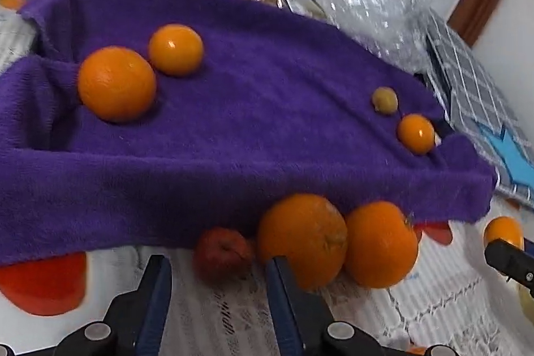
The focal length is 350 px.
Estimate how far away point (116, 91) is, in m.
0.157
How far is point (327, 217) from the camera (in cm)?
13.8
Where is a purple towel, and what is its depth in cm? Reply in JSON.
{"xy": [276, 117], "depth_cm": 22.6}
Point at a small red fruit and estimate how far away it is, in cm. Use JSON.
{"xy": [223, 254], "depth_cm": 13.0}
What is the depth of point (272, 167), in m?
0.140
